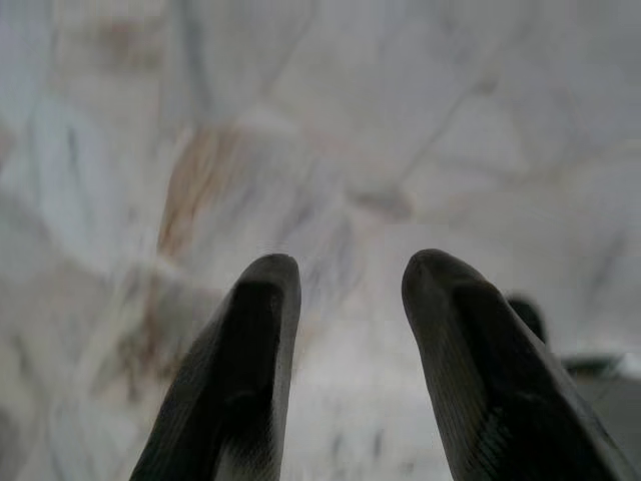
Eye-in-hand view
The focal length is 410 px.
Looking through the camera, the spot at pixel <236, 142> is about 0.83 meters away.
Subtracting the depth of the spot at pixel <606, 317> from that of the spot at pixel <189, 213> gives 0.25 meters.
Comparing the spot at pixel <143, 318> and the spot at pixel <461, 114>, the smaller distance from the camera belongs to the spot at pixel <461, 114>.
